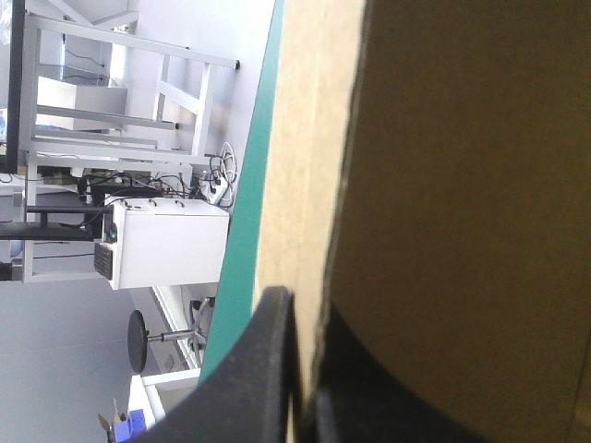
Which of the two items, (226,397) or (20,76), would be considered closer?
(226,397)

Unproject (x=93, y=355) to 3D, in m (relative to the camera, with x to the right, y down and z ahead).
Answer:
(-1.416, 1.126, 3.297)

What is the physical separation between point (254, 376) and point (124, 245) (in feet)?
8.270

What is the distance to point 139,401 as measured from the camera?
200.0cm

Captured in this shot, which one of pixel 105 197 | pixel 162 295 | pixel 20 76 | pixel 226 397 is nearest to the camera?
pixel 226 397

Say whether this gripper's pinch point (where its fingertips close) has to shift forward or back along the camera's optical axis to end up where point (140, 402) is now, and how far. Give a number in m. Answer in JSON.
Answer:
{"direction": "forward", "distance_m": 1.869}

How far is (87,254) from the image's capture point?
3271 mm

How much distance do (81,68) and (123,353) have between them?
9.252ft

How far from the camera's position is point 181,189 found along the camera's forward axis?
10.162 feet

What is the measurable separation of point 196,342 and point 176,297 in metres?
0.587

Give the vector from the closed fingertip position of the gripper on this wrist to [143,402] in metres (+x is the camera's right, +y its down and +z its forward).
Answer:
(-0.634, 0.843, 1.850)

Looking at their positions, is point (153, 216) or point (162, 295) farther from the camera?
point (162, 295)

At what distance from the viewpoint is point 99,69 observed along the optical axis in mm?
4695

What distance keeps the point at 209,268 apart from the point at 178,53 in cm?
124.5

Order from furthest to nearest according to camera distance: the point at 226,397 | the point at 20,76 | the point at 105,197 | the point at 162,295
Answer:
the point at 162,295, the point at 105,197, the point at 20,76, the point at 226,397

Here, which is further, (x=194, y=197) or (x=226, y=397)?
(x=194, y=197)

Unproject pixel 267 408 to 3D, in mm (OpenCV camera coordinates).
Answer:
(-4, 30, 66)

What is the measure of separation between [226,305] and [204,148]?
2.325 m

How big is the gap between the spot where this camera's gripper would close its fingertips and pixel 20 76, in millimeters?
2115

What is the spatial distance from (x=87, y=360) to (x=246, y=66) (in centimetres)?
232.4

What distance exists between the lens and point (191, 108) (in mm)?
2927

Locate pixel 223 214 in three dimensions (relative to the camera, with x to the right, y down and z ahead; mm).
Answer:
(-407, 94, 2698)

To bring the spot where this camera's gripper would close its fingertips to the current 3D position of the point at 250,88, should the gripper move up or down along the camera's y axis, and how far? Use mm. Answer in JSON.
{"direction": "up", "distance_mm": 642}

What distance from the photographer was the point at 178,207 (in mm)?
2662

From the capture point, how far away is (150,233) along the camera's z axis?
2.482 metres

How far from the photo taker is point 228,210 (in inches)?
109.74

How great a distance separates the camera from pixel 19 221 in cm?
252.0
